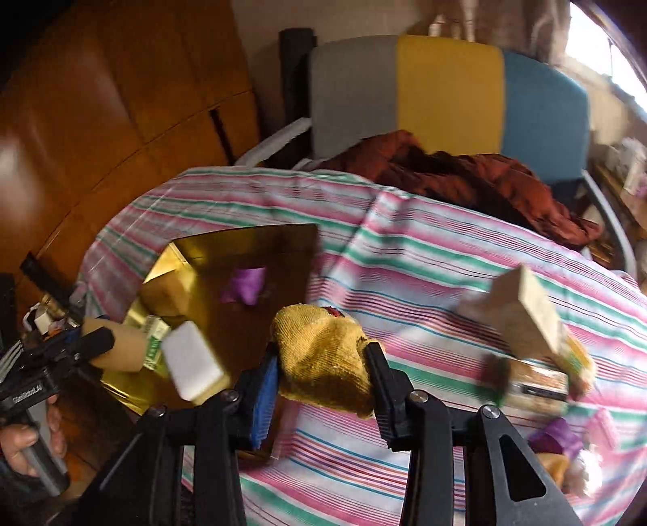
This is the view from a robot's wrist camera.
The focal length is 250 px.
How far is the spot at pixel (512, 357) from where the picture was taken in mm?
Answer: roughly 217mm
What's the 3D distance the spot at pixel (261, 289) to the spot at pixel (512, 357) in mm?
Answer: roughly 328mm
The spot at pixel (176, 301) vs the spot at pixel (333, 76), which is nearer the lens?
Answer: the spot at pixel (176, 301)
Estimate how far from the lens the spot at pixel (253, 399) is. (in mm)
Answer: roughly 73mm
